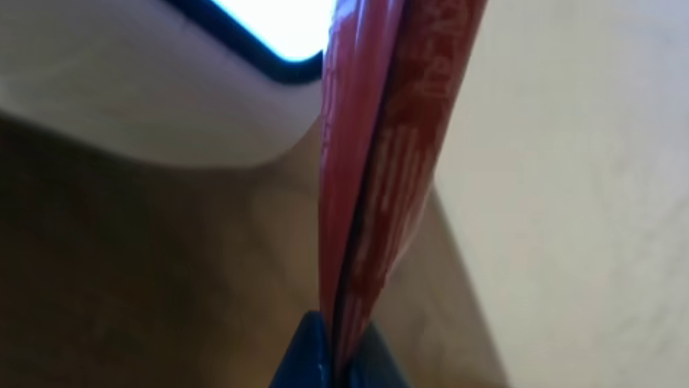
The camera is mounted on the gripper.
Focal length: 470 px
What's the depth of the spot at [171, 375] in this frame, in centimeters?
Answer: approx. 17.3 centimeters
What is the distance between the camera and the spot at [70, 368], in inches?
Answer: approx. 5.5 inches
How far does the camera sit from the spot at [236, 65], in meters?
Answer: approx. 0.089 meters
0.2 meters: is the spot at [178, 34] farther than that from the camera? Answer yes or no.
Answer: no
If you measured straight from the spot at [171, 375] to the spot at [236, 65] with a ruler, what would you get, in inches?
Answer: approx. 5.2 inches
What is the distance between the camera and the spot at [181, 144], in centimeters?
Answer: approx. 10.6 centimeters
